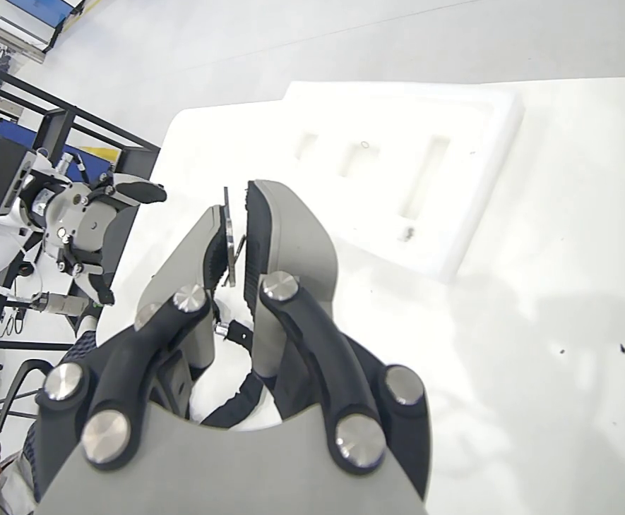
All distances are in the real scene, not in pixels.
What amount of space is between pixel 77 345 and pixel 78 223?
26.51 inches

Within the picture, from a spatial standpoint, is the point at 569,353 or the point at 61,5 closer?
the point at 569,353

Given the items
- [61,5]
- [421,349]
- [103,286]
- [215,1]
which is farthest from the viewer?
[61,5]

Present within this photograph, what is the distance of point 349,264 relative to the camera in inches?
17.64

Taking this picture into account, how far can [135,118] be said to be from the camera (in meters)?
2.14

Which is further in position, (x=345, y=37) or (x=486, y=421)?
(x=345, y=37)

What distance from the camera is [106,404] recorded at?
0.06 metres

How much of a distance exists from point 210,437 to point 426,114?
41.2cm

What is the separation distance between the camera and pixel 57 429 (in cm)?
6.0

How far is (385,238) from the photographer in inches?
15.37

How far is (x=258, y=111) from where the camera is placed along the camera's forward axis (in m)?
0.58

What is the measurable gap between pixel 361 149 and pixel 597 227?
9.56 inches

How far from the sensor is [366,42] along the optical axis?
1.22 metres

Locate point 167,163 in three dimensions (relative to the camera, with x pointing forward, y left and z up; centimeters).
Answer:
(72.3, 34.1, 21.8)

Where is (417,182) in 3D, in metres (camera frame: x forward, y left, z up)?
(0.389, -0.115, 0.084)

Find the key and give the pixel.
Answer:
(231, 234)

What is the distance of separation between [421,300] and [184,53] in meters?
2.29

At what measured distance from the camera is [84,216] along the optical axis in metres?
0.31
